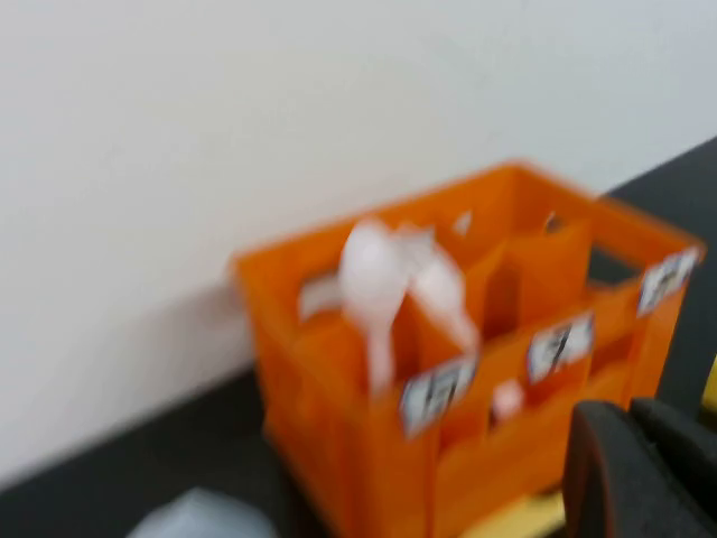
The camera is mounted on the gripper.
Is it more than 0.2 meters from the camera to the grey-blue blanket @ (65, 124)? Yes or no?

There isn't a grey-blue blanket in this view.

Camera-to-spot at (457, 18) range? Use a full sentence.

The distance between the camera and the spot at (457, 18) comes out to 0.431 meters.

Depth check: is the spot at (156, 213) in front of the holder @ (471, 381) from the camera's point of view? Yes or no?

no

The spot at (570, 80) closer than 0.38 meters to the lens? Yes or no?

no

